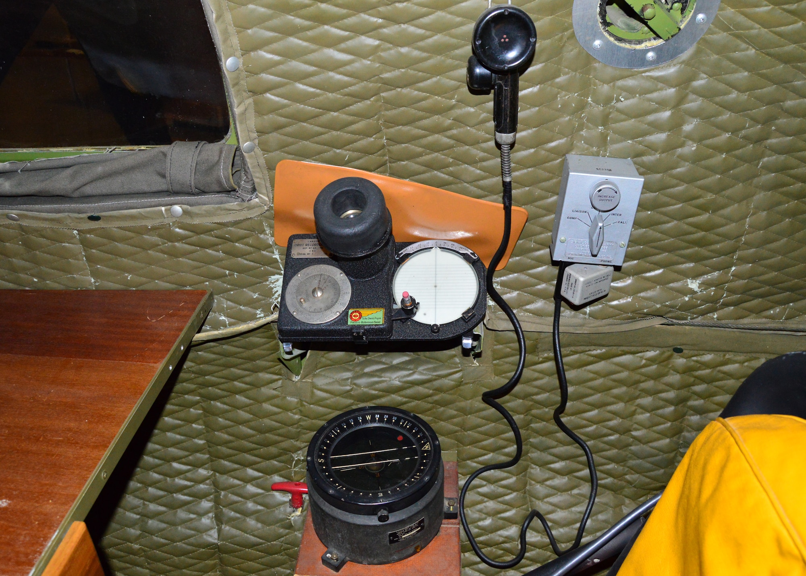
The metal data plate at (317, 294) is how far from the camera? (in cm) Roughly 88 cm from the viewpoint.
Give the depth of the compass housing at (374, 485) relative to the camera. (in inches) About 35 in.
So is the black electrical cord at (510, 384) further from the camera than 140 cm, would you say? No.
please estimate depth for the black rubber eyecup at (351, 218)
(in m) 0.82 m, roughly.
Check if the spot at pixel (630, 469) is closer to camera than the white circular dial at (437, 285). No.
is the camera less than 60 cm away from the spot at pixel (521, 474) No.
